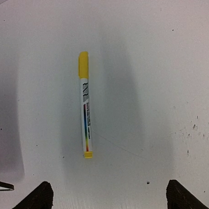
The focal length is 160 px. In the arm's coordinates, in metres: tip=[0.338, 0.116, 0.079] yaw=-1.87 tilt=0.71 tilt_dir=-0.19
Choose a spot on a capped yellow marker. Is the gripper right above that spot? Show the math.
Capped yellow marker: pixel (85, 104)
Where the gripper would land: (118, 171)
Offset right in the picture ≈ -0.041 m
Offset up in the picture ≈ 0.082 m
Picture right, in the arm's axes = (cos(yaw), sin(yaw)) = (cos(-1.87), sin(-1.87)) = (-0.295, -0.956)
Picture up, in the arm's axes = (-sin(yaw), cos(yaw)) = (0.956, -0.295)
Move = offset right × picture right + offset up × picture up = -0.041 × (-0.295, -0.956) + 0.082 × (0.956, -0.295) = (0.090, 0.015) m
New position = tip + move = (0.338, 0.116) + (0.090, 0.015) = (0.428, 0.131) m
Distance to move = √(0.090² + 0.015²) = 0.091 m
Lined up (within 0.02 m)? 0.091 ≥ 0.02, so no
